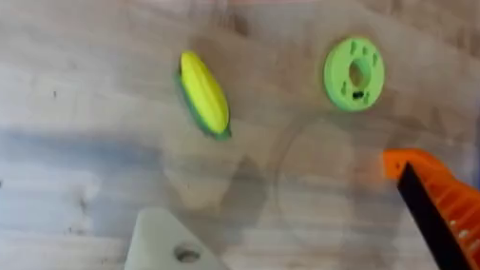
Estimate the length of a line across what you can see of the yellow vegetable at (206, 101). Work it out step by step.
Real size ≈ 10.0 cm
Edge pixels: (185, 50), (222, 139)
Size in pixels = √((222 - 185)² + (139 - 50)²) = 96 px
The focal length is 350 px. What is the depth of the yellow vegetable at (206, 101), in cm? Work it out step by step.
Distance = focal length · real size / size in pixels = 350 · 10.0 / 96 = 36.5 cm
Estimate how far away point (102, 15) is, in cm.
33.3
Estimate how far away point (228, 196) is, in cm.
39.7
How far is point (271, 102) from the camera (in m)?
0.416
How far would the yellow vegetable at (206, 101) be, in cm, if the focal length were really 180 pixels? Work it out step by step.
Distance = focal length · real size / size in pixels = 180 · 10.0 / 96 = 18.8 cm
